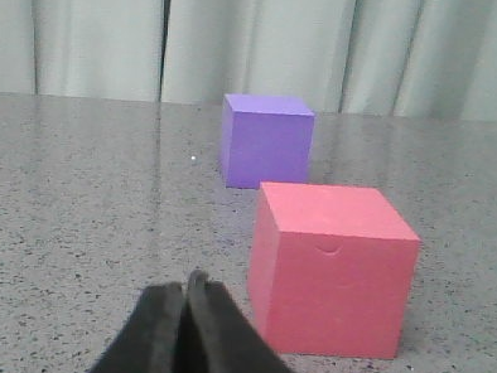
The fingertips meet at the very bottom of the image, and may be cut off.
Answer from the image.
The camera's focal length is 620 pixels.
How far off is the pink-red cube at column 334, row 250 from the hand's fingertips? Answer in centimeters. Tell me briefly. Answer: 16 centimeters, roughly.
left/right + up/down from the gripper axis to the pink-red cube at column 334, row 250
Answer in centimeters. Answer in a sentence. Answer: It's 7 centimeters right and 5 centimeters down.
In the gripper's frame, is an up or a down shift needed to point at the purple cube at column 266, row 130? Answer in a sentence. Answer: Move down.
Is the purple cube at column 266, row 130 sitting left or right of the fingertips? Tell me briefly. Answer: Right, I think.
